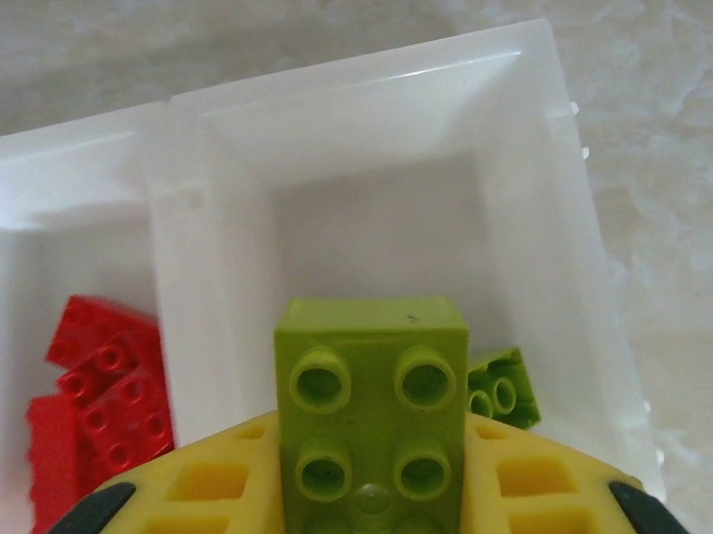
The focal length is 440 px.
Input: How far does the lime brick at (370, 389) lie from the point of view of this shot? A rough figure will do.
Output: 7cm
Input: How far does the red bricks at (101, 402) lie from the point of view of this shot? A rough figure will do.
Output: 16cm
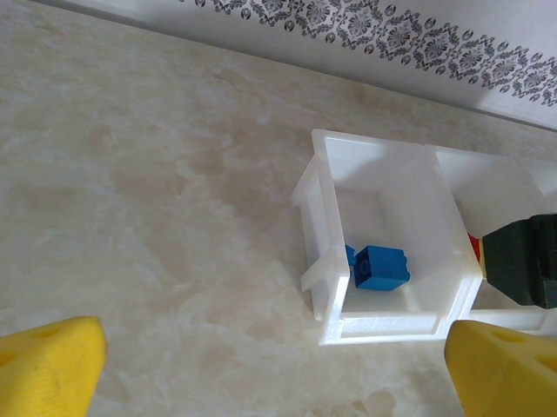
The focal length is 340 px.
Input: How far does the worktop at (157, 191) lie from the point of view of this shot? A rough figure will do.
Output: 33cm
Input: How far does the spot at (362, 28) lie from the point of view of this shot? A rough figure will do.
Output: 46cm
